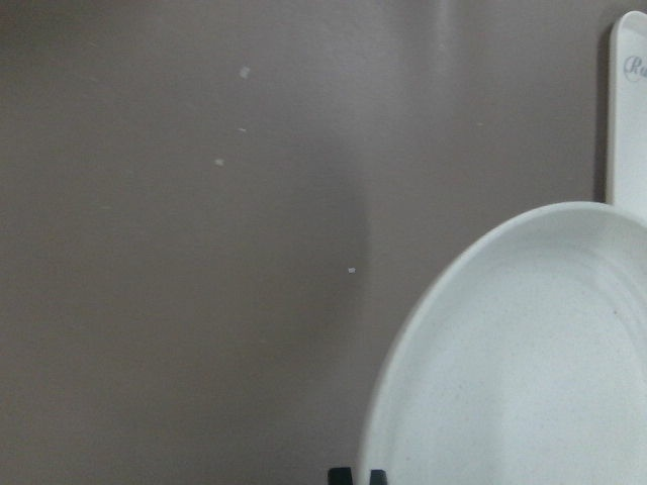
Is the distance from the camera to the point at 276,431 smaller than the distance from the camera to the point at 20,412? Yes or no? no
Please determine how far apart the point at 276,431 and the point at 290,466 are. (Unit: centimeters) Leave out the unit. 2.4
The point at 290,466 and the point at 622,461: which of them is farther from the lens? point at 290,466
How far apart, point to point, are the point at 286,416 and the point at 622,461 (centimeters)? Leave out the unit. 17.9
Tell me the distance between the point at 289,448 and the point at 112,211. (Unit: centimeters) Leave out the unit. 17.7
Give the depth of the point at 286,416 relative to the camera. (Unit: centimeters) Leave out the unit. 29.4
Camera distance of the point at 112,211 (centimeters)? Leave out the unit. 25.7
